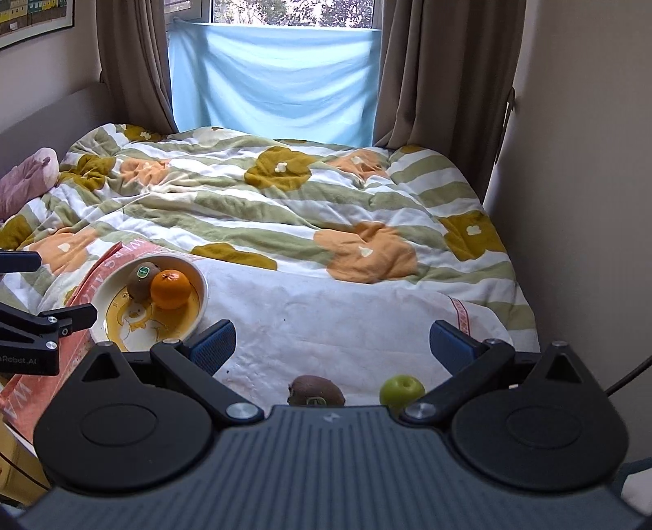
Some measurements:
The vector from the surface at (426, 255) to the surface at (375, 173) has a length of 49.5 cm.
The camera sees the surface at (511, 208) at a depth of 114.5 cm.
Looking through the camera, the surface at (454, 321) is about 42.9 cm away.
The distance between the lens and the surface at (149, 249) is 53.2 cm.
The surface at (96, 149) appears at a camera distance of 104.9 cm.
